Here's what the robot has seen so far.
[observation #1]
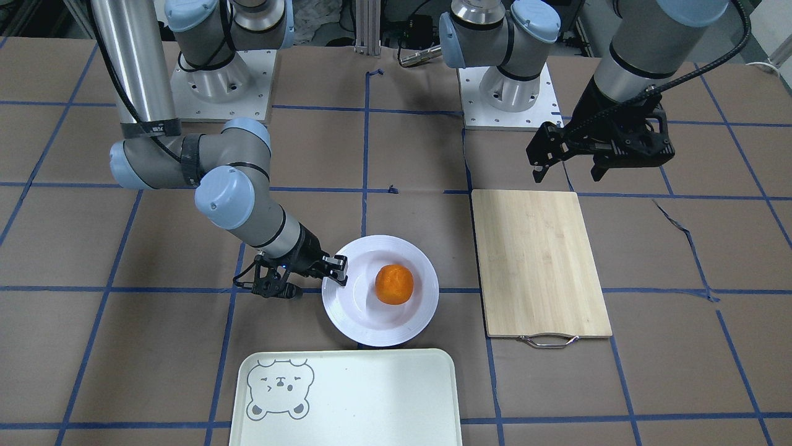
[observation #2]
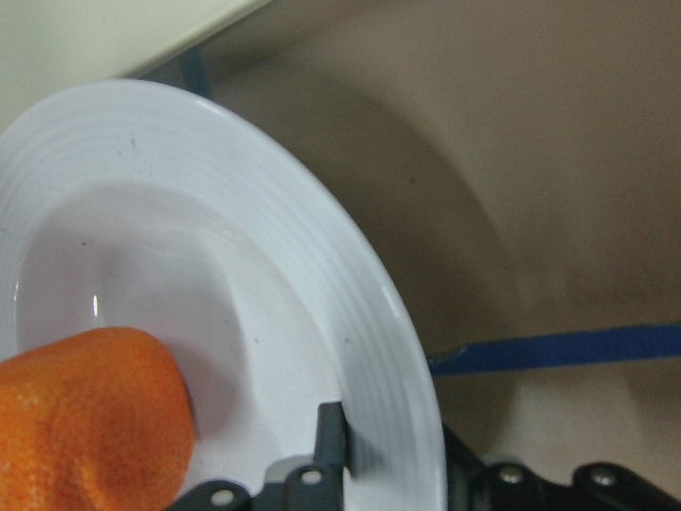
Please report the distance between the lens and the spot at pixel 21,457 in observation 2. 136 millimeters
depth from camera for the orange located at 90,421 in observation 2 145 millimeters
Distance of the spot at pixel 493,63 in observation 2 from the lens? 130 millimeters
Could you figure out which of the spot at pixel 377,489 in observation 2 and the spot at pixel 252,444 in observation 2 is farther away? the spot at pixel 252,444 in observation 2
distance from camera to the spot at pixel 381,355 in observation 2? 127 millimeters
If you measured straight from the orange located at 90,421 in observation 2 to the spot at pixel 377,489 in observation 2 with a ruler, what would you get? 86 millimeters
